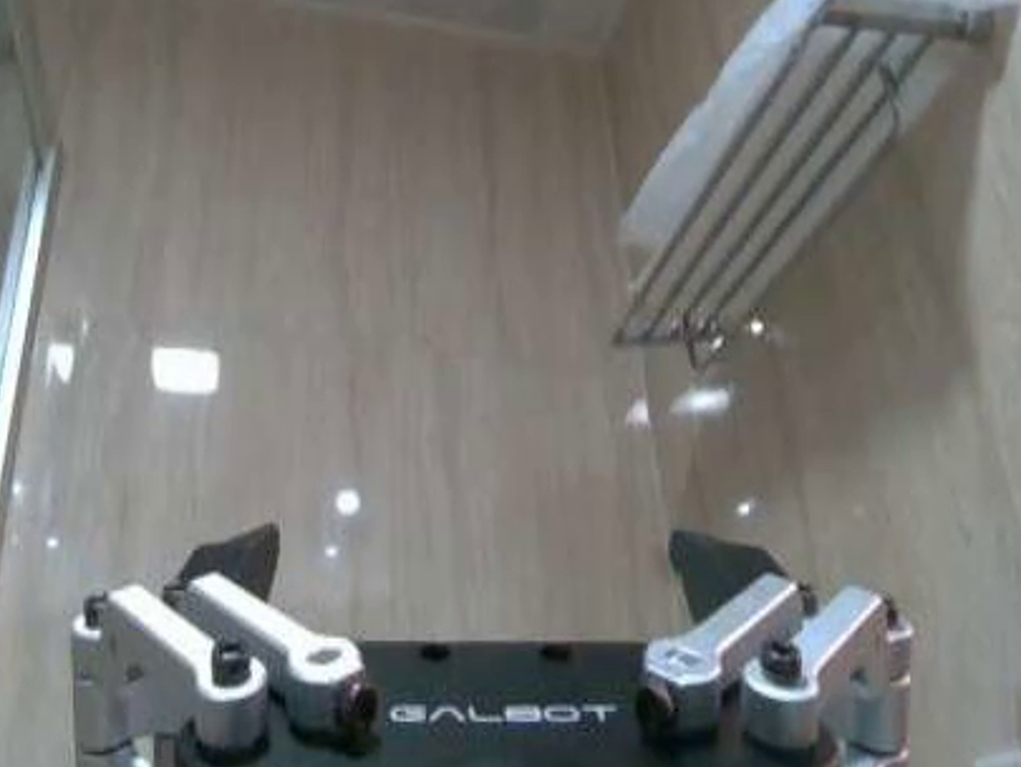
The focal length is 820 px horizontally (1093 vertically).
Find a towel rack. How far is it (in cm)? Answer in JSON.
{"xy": [787, 142], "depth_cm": 96.6}
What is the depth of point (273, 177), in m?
1.505
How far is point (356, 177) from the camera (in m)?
1.552
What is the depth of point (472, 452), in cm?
138.2
